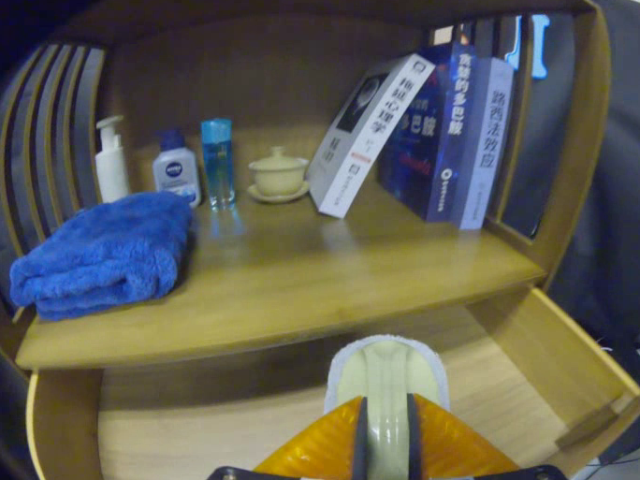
> Relative to the camera, is the drawer at <187, 422> nearer than the surface at <614, 410>?
nope
> How far do you reckon the surface at <207, 290> is from the drawer at <187, 422>?
15.7cm
> Estimate the distance from the camera to the surface at <207, 290>.
24.3cm
> Can you tell how far the surface at <158, 283> is from the camera?
22.3cm
> Camera distance of the surface at <587, 426>?
14.2cm
> I want to know how far the surface at <266, 113> is from the camera.
43.9cm
> Give the depth of the surface at <394, 277> relative to the camera.
25.3cm
